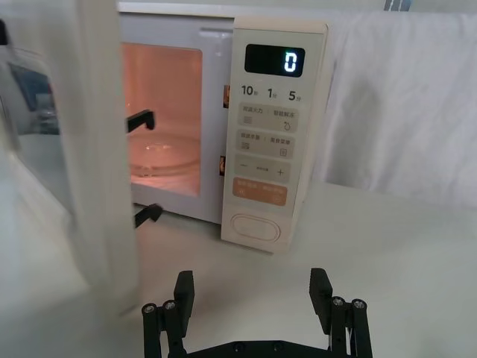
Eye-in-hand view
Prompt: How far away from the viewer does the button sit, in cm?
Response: 33.1 cm

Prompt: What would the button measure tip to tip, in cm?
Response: 5.7 cm

